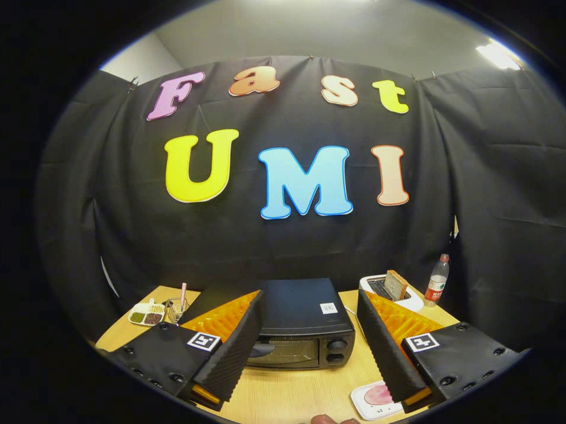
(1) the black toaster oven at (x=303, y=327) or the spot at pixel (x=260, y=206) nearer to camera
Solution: the black toaster oven at (x=303, y=327)
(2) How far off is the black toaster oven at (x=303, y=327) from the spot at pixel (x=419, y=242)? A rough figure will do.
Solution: 72 centimeters
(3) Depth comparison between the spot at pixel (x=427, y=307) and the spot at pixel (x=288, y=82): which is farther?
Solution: the spot at pixel (x=288, y=82)
